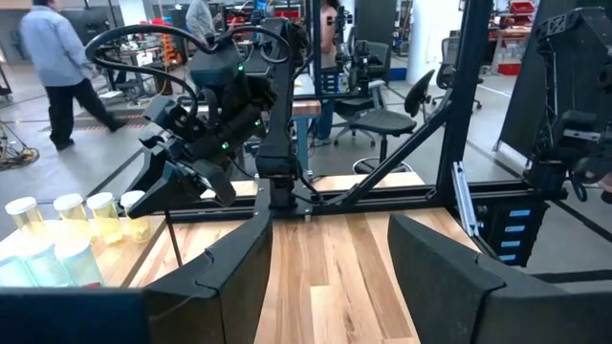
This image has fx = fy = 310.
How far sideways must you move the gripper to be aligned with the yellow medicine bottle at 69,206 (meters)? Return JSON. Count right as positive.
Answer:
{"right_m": -0.288}
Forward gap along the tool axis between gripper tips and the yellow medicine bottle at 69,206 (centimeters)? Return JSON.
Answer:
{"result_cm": 22.4}
